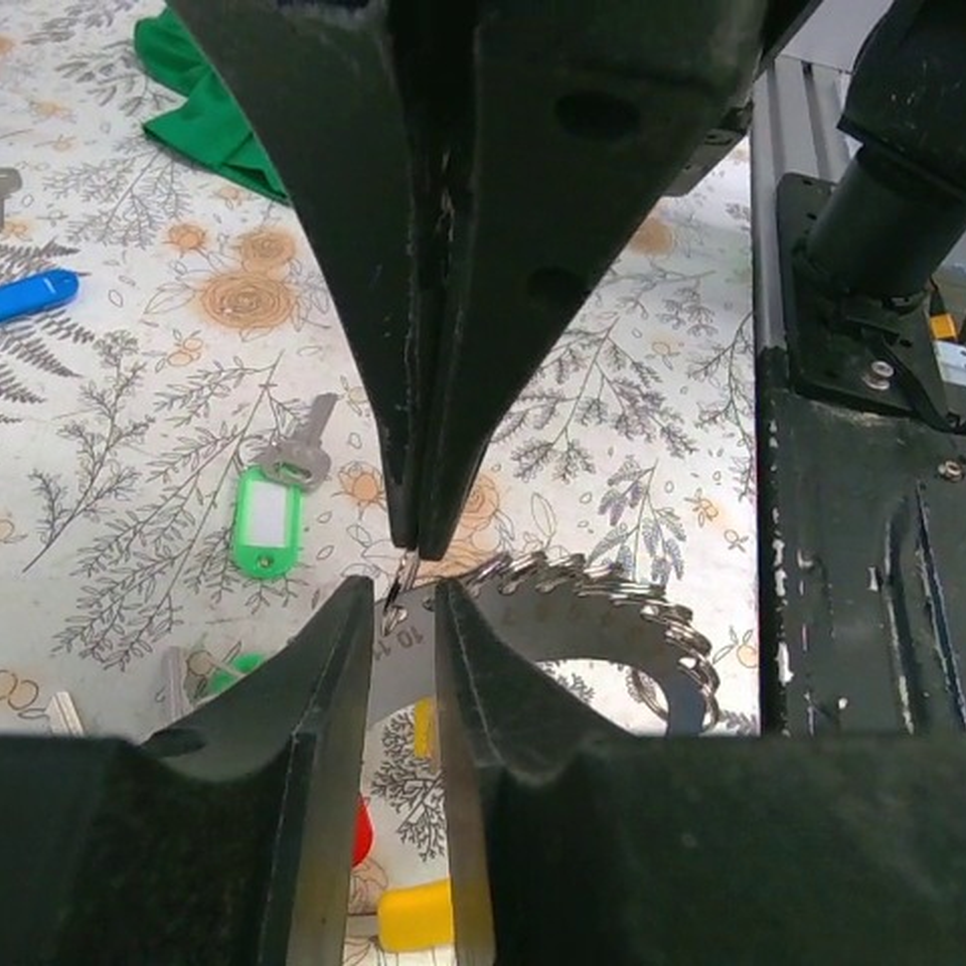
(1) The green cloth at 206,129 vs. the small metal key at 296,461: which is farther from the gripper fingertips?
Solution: green cloth
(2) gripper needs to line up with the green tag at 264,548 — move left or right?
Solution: left
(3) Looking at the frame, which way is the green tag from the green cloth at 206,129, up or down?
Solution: down
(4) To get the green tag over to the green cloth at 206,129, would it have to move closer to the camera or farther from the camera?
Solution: farther
